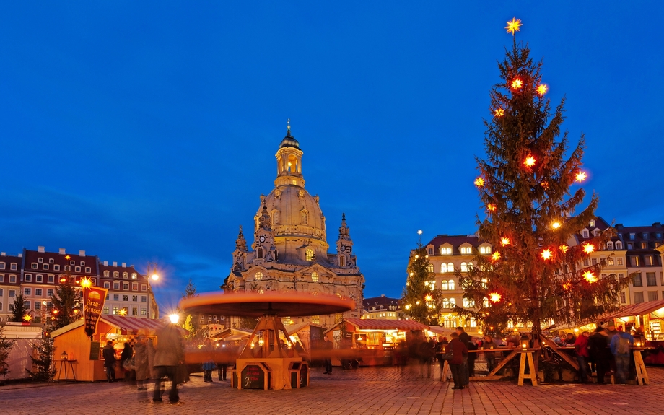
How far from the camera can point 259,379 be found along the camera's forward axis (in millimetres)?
17594

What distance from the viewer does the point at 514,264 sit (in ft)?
68.3

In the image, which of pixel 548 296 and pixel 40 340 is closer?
pixel 548 296

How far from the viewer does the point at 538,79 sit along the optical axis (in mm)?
21875

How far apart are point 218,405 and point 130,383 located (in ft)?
30.8

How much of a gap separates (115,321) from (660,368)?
84.5 ft

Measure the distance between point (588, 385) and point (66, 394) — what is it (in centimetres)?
1548

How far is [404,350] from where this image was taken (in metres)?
28.7

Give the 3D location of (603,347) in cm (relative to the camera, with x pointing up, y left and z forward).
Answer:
(-431, -835, 1828)

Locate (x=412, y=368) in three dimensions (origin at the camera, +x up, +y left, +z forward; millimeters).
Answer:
(-6588, -3294, 24297)

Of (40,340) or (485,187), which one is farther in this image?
(40,340)

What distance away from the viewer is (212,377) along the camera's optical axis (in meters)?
29.1

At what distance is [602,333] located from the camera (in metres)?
18.6

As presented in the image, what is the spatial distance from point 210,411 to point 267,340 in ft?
21.9

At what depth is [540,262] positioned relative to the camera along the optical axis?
2022cm

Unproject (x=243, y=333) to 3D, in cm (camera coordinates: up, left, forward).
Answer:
(-949, 668, 4484)

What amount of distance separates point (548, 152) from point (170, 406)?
587 inches

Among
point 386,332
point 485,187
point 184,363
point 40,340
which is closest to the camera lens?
point 184,363

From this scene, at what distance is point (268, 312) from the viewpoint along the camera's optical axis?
20.0 meters

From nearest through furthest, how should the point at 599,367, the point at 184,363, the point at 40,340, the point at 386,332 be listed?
1. the point at 184,363
2. the point at 599,367
3. the point at 40,340
4. the point at 386,332

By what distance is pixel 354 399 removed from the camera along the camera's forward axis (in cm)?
1450

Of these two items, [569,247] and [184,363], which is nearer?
[184,363]

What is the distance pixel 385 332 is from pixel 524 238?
83.4 ft
